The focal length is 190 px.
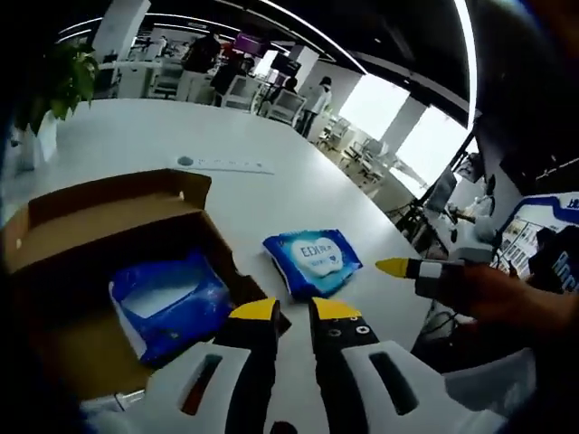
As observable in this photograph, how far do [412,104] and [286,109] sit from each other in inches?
136.54

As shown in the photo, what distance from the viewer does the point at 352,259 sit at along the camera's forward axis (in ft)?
1.160

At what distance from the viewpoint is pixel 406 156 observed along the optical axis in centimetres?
403.3

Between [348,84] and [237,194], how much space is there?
608.6 centimetres

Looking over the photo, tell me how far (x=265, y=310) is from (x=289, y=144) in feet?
2.663

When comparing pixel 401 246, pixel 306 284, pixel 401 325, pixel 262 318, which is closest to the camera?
pixel 262 318

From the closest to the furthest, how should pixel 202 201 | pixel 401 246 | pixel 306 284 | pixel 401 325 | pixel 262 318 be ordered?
pixel 262 318 → pixel 202 201 → pixel 306 284 → pixel 401 325 → pixel 401 246

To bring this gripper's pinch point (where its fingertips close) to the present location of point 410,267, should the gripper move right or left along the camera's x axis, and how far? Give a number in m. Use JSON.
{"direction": "right", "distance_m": 0.152}

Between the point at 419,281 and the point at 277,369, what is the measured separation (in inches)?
8.34

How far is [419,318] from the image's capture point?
352 millimetres

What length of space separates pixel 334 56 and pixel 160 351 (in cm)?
703.0

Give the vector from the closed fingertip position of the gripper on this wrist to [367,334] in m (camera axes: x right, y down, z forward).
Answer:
(0.033, 0.000, -0.058)

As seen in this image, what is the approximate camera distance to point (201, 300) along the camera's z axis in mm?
154

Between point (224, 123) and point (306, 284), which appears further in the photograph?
point (224, 123)

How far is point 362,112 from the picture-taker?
4.627 meters

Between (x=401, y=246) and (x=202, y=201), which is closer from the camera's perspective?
(x=202, y=201)

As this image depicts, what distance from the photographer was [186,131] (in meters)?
0.487

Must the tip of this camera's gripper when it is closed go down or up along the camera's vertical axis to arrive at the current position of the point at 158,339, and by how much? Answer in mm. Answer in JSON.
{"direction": "down", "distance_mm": 56}

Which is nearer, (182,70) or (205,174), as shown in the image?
(205,174)

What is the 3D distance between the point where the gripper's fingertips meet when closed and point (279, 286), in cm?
16.5

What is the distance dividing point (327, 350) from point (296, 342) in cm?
19.9

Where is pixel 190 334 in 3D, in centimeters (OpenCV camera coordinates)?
(-9.3, 10.4, 12.5)

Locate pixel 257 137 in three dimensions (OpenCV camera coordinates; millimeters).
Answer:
(-153, -306, 699)

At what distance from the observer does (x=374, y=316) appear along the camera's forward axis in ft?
1.014

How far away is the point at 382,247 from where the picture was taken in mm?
521

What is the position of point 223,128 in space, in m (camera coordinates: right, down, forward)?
(-0.268, -0.322, 0.621)

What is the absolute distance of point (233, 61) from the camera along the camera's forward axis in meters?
1.875
